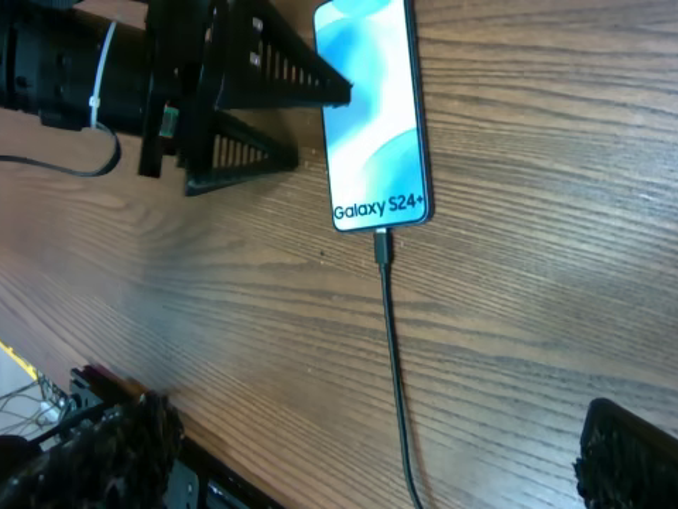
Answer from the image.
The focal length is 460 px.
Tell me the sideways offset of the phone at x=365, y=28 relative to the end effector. Looks like 0.6 in to the left.
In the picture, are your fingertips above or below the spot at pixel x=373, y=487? The fingertips appear above the spot at pixel x=373, y=487 in the picture.
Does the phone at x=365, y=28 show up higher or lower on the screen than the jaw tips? The phone at x=365, y=28 is higher in the image.
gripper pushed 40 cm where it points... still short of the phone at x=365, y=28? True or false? false
